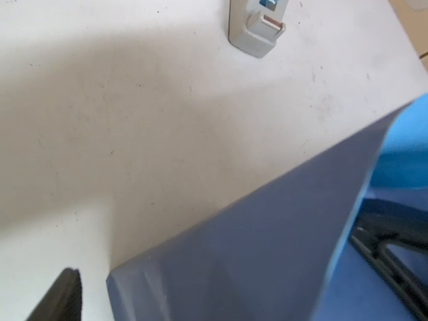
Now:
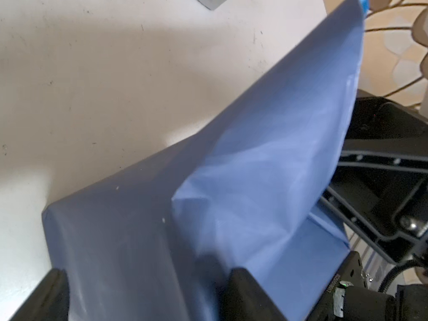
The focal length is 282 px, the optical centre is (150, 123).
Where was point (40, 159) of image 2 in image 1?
[105, 222]
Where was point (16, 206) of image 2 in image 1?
[87, 267]
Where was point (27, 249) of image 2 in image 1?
[97, 307]
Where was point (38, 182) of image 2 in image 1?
[104, 243]
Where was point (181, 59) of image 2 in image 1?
[232, 112]
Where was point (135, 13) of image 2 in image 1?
[182, 77]
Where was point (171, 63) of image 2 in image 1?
[222, 117]
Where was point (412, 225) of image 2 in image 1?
moved
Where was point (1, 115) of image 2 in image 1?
[73, 186]
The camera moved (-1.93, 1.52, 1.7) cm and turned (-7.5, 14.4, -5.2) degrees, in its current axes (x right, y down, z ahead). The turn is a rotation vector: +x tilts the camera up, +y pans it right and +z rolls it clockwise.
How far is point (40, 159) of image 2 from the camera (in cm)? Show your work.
In image 1: (105, 222)
Lens distortion: small, but non-square pixels can throw off triangulation
Depth ~ 20.0 cm
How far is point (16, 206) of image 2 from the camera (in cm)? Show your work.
In image 1: (87, 267)
Lens distortion: small, but non-square pixels can throw off triangulation
Depth ~ 18.7 cm
